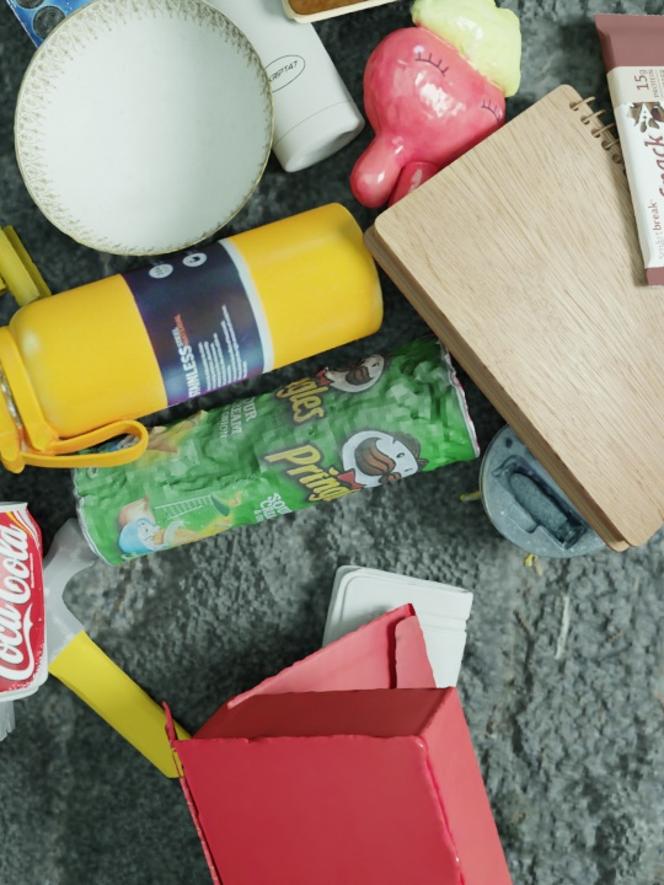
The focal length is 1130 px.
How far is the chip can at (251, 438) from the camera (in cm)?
63.2
